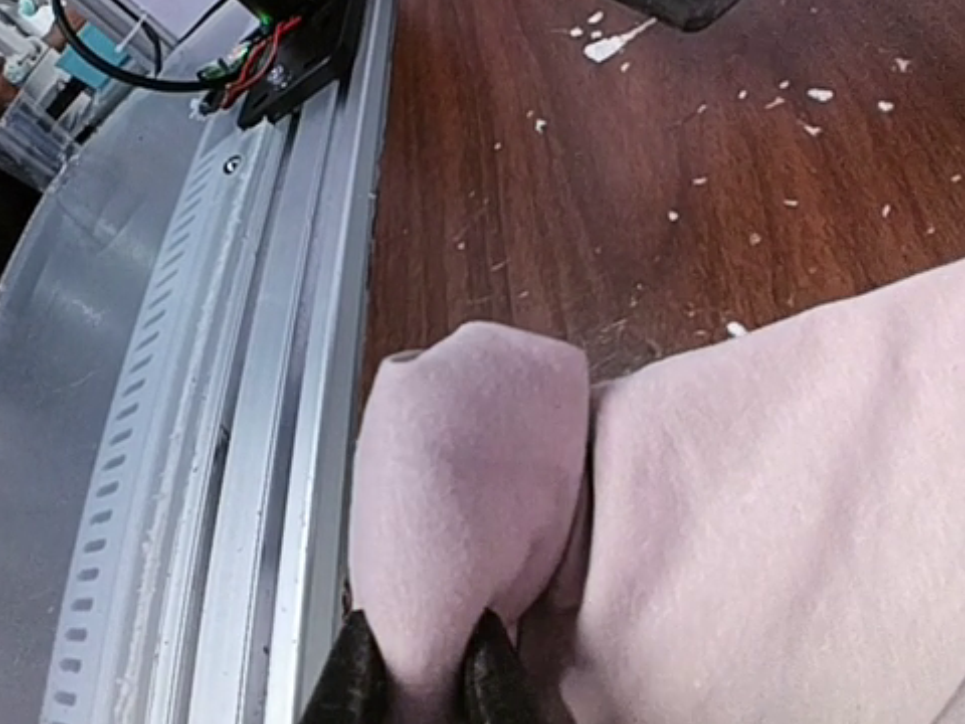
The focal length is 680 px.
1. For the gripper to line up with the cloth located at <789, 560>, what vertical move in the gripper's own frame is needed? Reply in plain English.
That's 2.5 centimetres up, gripper frame.
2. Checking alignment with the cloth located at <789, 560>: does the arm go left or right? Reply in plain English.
Pretty sure it's right.
